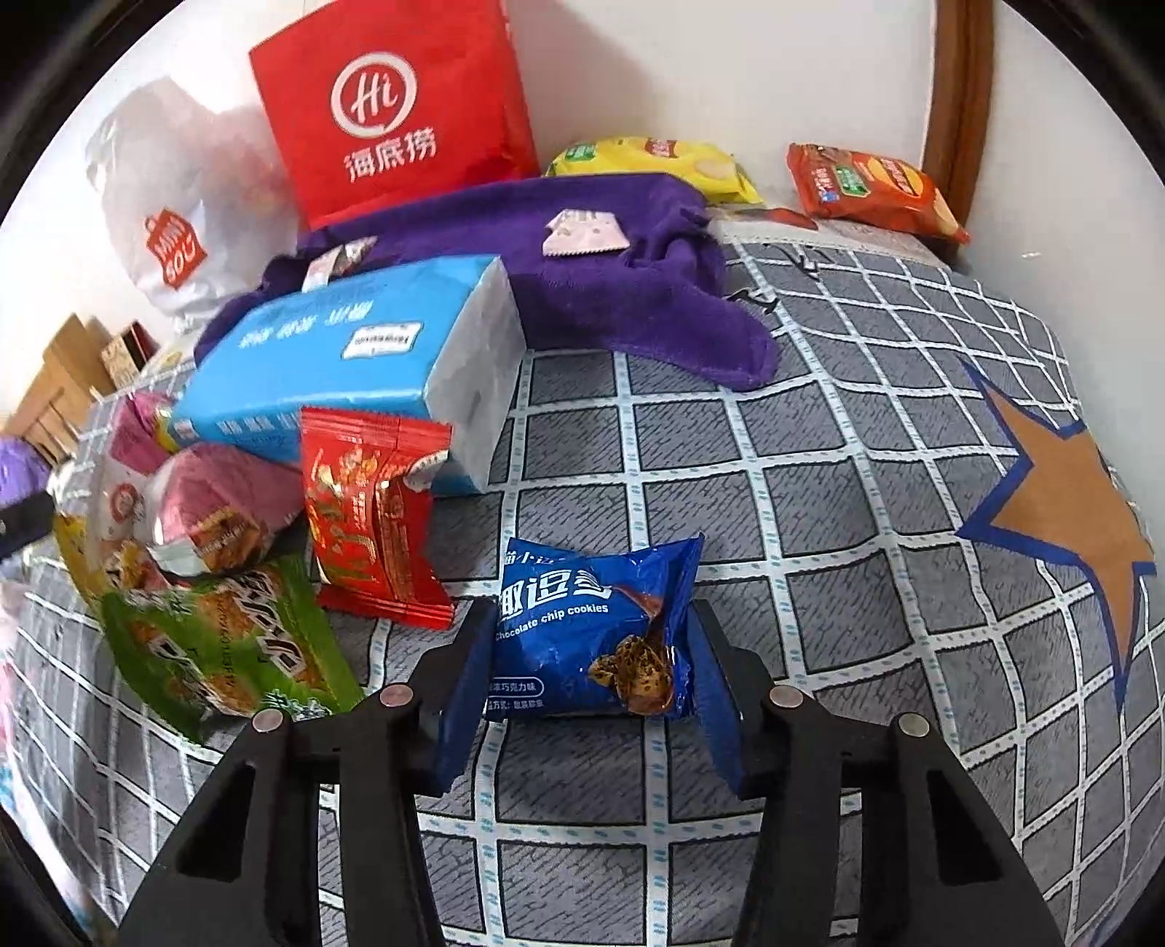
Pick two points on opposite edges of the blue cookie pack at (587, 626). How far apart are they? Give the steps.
Physical size ~ 4.7 cm
Edges: (498, 627), (685, 626)
Apparent size = sqrt((685 - 498)**2 + (627 - 626)**2) = 187 px
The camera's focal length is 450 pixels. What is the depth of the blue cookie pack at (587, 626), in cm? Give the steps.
Depth = focal length * physical size / apparent size = 450 * 4.7 / 187 = 11.3 cm
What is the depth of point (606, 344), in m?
0.20
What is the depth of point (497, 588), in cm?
13.7
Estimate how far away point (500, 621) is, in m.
0.11
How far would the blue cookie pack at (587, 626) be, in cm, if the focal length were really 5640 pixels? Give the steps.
Depth = focal length * physical size / apparent size = 5640 * 4.7 / 187 = 141.8 cm
